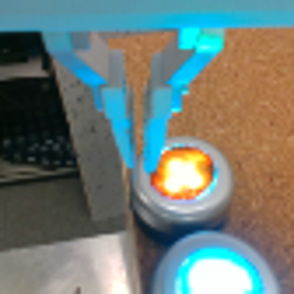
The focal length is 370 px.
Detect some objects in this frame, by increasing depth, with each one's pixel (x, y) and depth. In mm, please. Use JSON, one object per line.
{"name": "round silver push light", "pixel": [197, 264], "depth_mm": 194}
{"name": "round silver push light", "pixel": [190, 187], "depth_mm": 227}
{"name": "silver metal plate", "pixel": [96, 264], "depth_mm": 690}
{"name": "black keyboard", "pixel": [33, 127], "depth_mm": 1756}

